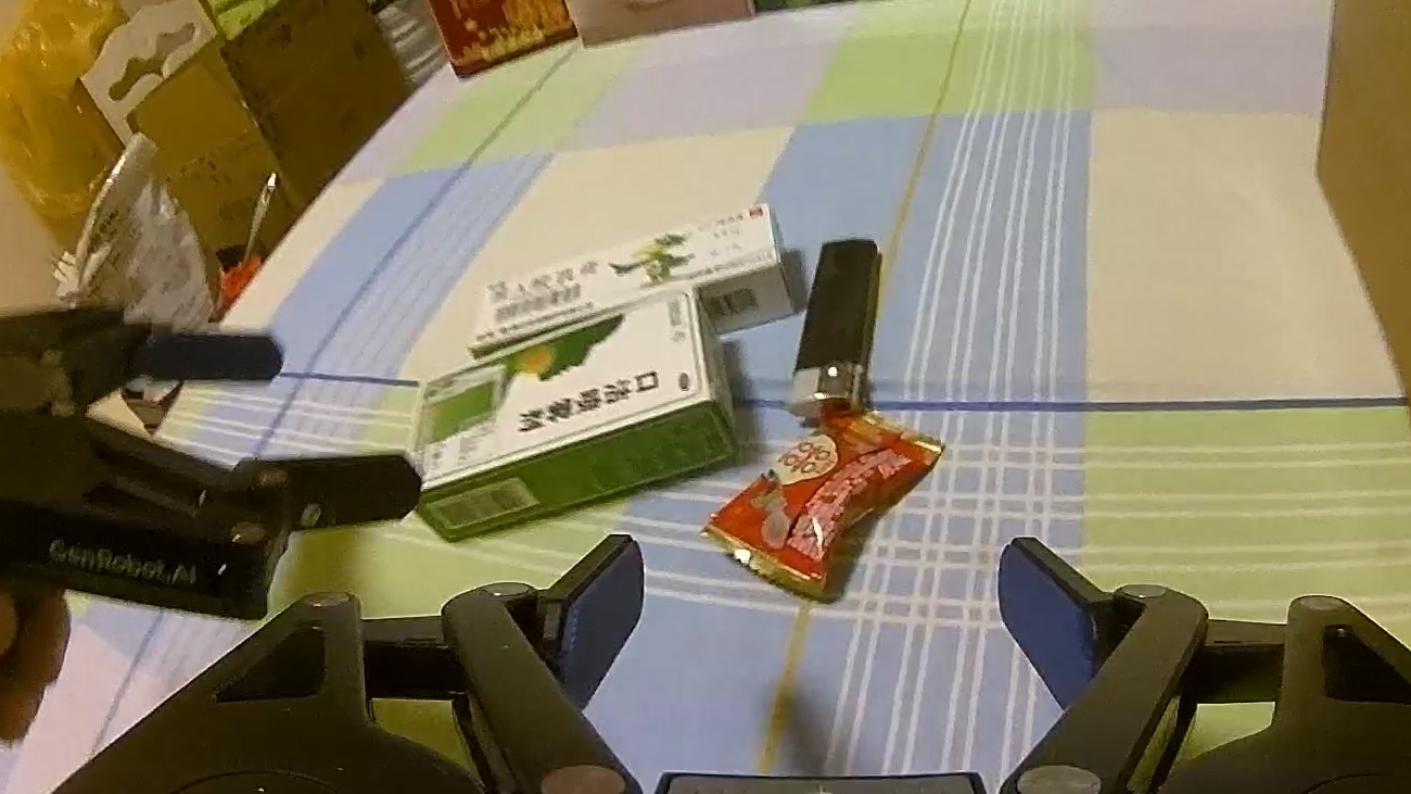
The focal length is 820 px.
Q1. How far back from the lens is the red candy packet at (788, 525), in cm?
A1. 22.5

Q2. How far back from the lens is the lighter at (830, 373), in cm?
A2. 26.9

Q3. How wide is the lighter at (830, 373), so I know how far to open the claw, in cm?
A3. 2.5

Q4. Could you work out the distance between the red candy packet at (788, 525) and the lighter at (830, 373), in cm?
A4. 6.2

